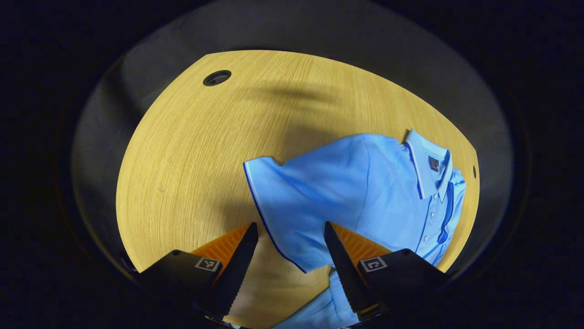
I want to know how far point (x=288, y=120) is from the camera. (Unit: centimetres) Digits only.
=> 17.2
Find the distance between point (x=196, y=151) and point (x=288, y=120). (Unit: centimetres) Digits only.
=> 12.3
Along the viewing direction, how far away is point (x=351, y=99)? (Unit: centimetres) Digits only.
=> 18.8
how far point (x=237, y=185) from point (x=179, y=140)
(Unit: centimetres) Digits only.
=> 11.9
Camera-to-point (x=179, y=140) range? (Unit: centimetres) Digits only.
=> 15.6
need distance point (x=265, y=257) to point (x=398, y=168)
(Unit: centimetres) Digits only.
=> 21.1
